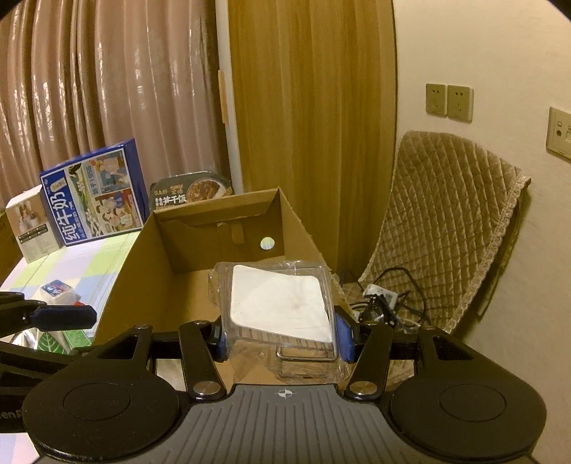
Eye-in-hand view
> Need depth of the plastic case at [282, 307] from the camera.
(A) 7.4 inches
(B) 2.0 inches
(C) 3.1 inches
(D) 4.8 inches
D
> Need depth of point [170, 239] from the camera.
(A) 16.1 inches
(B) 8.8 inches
A
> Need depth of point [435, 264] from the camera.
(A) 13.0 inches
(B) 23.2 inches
B
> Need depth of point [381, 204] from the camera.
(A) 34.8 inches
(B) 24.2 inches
A
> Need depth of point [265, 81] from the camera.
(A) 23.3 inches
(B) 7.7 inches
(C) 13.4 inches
A
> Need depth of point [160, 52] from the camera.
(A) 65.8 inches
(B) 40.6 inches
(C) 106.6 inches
B
